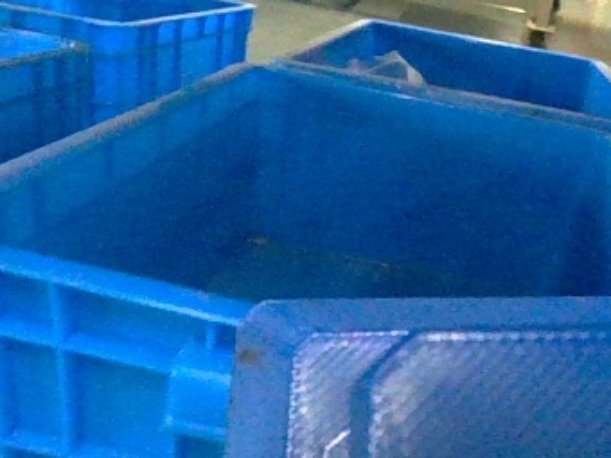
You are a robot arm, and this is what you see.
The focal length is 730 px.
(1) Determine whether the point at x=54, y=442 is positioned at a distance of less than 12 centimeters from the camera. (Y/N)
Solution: N
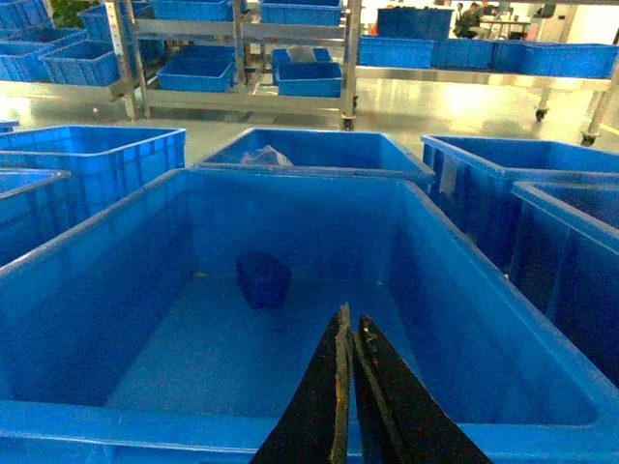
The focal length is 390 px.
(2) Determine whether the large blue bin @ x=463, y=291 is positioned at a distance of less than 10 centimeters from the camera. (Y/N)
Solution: N
